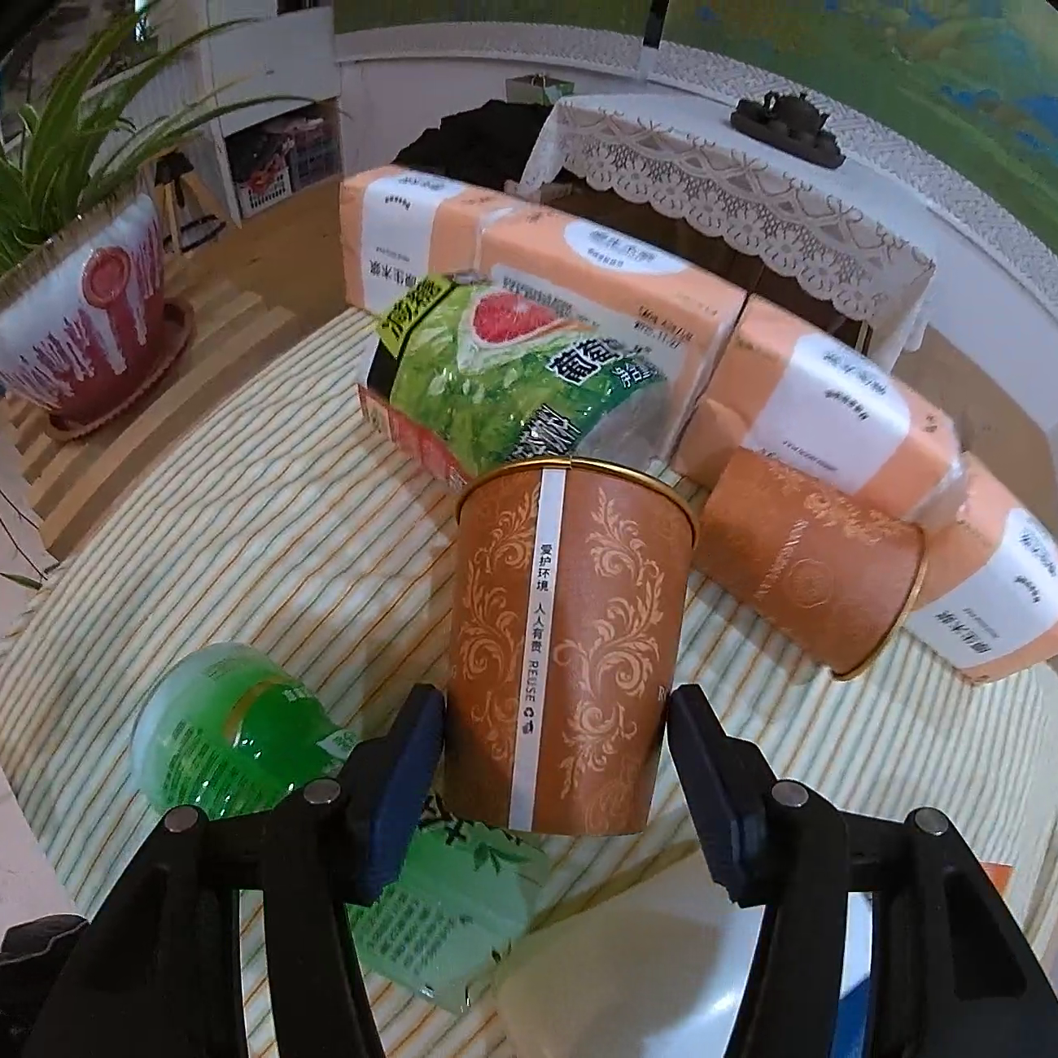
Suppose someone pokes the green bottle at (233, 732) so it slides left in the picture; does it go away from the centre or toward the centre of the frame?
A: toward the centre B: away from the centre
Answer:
B
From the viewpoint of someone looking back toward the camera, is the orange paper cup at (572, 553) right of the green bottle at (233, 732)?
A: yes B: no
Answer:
B
